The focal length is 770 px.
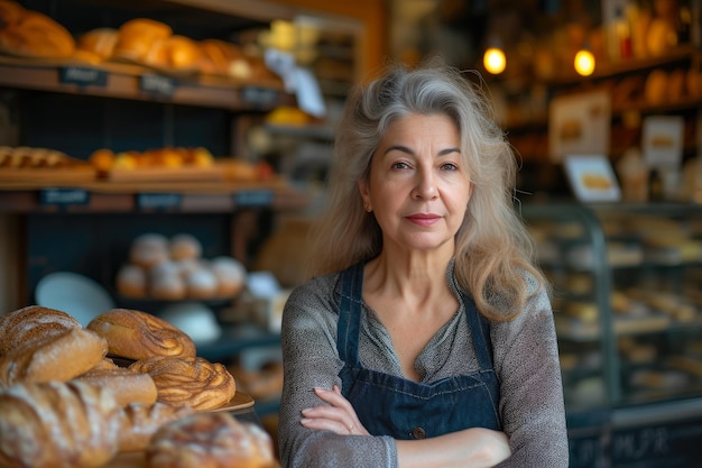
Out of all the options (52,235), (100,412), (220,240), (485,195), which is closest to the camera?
(100,412)

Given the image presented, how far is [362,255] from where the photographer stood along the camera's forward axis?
2004 millimetres

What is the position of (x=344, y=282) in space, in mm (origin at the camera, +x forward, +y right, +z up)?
(1859, -15, -116)

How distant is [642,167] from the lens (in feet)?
13.9

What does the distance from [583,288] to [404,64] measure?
1951 millimetres

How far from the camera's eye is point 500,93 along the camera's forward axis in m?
7.09

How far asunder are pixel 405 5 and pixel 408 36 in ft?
1.05

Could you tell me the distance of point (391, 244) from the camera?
71.7 inches

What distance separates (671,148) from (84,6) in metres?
3.28

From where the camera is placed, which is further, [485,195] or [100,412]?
[485,195]

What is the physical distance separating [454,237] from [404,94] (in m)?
0.37

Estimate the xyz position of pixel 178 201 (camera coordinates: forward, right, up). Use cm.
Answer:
(310, -69, 13)

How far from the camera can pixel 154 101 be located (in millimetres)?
3430

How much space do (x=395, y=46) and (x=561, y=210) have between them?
376 centimetres

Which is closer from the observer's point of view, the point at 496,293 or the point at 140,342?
the point at 140,342

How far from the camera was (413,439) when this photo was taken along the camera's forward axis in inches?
64.3

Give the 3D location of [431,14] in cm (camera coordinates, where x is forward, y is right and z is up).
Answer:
(717, 75, 205)

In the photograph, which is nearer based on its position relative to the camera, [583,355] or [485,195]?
[485,195]

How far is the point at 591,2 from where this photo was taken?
20.0ft

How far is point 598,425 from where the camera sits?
312 centimetres

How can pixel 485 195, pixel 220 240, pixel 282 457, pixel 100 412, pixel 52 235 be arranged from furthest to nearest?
pixel 220 240 > pixel 52 235 > pixel 485 195 > pixel 282 457 > pixel 100 412

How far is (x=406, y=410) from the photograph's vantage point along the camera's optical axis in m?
1.65

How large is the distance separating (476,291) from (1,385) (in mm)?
1062
